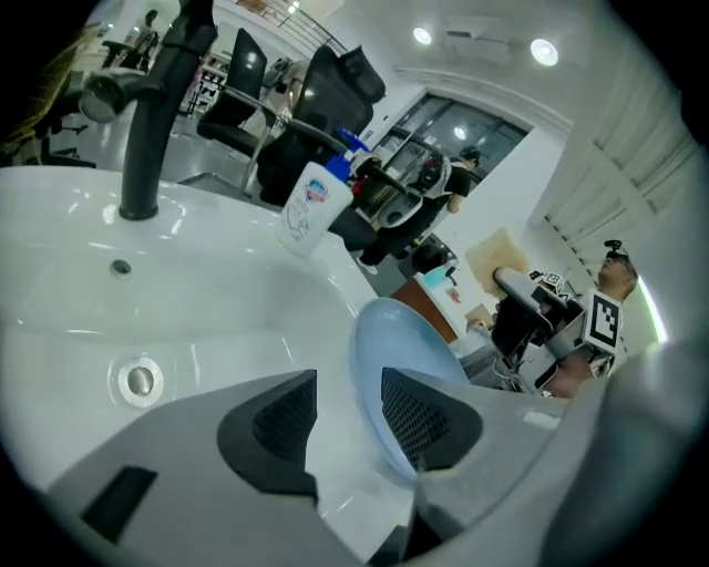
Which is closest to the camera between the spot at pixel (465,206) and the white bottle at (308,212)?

The white bottle at (308,212) is nearer the lens.

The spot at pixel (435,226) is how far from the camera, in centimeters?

295.3 centimeters.

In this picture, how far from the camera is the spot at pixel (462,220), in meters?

Approximately 2.716 meters.

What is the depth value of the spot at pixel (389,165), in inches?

Looks like 154.8 inches.

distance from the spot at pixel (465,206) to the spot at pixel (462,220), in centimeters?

About 30.7 centimeters apart.

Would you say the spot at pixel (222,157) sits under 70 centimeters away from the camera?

No

